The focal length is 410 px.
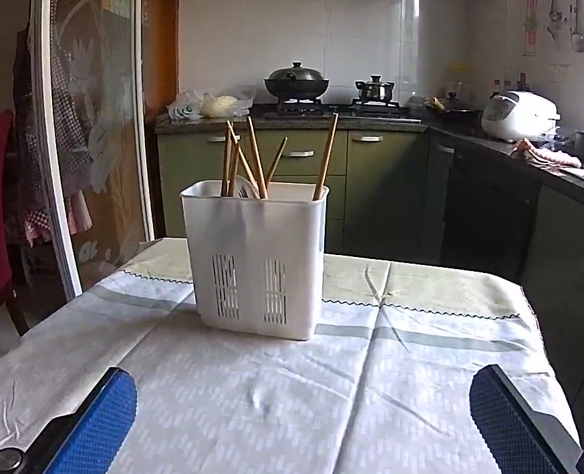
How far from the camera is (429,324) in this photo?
1.487 ft

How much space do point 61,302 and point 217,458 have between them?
1879 millimetres

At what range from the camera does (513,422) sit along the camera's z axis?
0.082 metres

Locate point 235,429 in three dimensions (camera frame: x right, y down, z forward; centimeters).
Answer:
(-4.7, 15.9, 31.3)

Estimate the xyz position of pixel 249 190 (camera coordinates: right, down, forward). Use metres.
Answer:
(-0.045, -0.049, 0.434)

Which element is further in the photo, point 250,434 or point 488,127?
point 488,127

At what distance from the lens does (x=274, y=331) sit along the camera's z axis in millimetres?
434

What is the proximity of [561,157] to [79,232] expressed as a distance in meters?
1.443

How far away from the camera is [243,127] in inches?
69.44

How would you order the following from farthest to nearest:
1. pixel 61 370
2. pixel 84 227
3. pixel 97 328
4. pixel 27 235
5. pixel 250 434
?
pixel 27 235 > pixel 84 227 > pixel 97 328 > pixel 61 370 > pixel 250 434

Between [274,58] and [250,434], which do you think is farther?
[274,58]

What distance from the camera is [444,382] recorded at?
1.180 ft

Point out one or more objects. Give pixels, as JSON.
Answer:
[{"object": "chopsticks", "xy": [256, 172]}]

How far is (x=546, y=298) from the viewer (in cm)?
99.2

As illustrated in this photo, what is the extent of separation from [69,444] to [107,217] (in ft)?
4.327

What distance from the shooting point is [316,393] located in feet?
1.165

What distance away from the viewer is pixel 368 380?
0.367 meters

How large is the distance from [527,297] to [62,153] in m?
1.368
